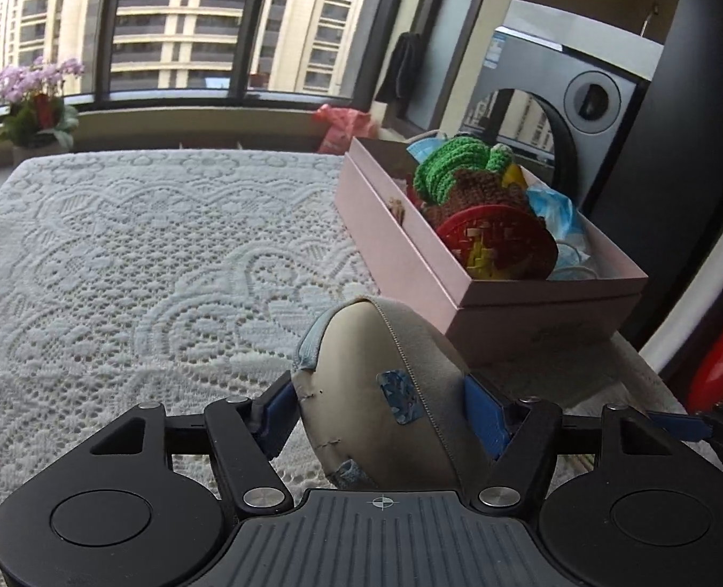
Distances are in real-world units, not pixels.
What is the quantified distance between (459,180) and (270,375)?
6.00 inches

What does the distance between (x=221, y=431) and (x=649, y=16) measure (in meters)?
1.915

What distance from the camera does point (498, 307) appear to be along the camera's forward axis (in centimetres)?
20.7

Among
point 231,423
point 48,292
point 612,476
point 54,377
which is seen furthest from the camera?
point 48,292

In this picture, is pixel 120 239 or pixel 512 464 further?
pixel 120 239

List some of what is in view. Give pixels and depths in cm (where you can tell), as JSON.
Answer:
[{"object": "pink box", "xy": [406, 264], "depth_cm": 24.2}, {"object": "lace tablecloth", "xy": [113, 264]}]

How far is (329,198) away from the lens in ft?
1.210

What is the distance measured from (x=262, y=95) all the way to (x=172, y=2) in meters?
0.679

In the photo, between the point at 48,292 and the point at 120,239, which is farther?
the point at 120,239

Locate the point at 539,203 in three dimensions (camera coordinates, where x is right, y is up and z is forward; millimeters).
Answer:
(145, 73, 299)

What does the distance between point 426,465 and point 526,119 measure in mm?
1157

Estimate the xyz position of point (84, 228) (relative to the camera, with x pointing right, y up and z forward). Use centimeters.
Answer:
(-21.4, 4.8, 25.1)

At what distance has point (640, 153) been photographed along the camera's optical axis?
80.5cm

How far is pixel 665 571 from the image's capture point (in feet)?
0.111

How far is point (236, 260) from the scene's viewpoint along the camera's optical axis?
268 mm

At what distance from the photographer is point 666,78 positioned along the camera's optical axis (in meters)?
0.677

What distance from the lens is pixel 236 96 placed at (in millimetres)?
1708

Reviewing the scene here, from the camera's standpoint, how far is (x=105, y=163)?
0.327 meters
